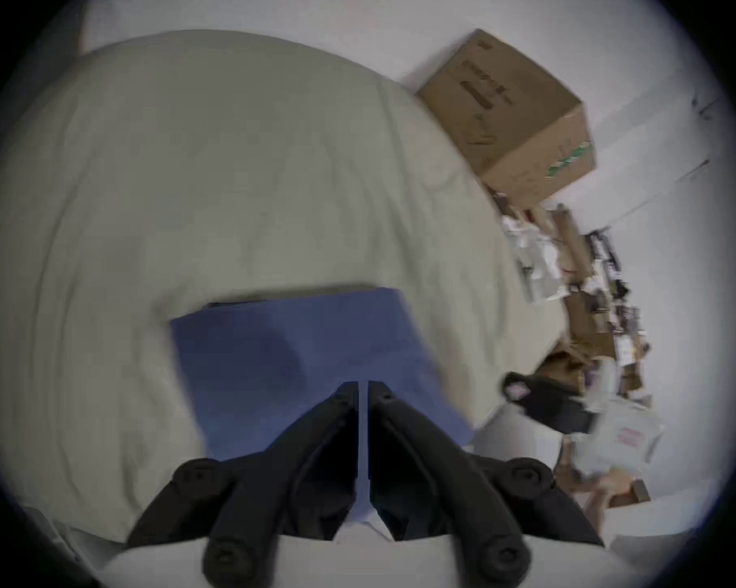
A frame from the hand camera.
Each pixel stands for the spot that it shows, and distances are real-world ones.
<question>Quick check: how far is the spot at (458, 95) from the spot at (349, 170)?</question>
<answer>Somewhere around 31.7 in.</answer>
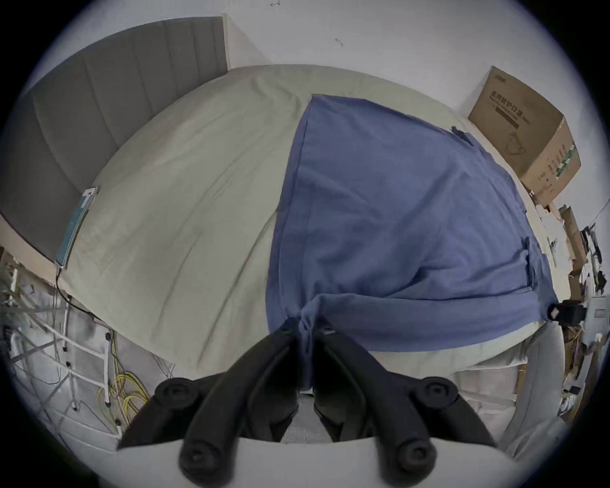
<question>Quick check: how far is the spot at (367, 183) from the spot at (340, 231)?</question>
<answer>Somewhere around 3.0 in.</answer>
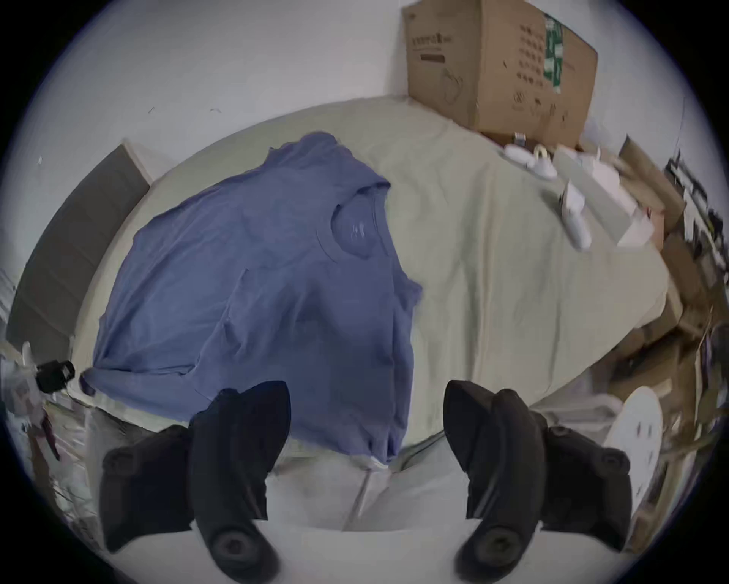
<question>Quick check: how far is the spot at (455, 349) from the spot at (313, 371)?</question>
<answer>Somewhere around 5.1 in.</answer>
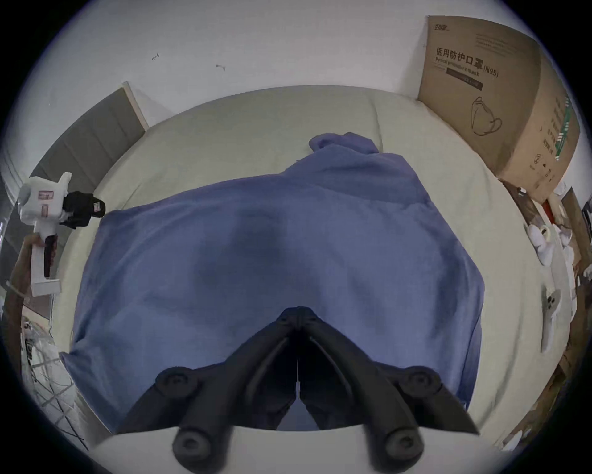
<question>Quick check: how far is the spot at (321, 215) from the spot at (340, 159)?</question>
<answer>Somewhere around 3.6 in.</answer>
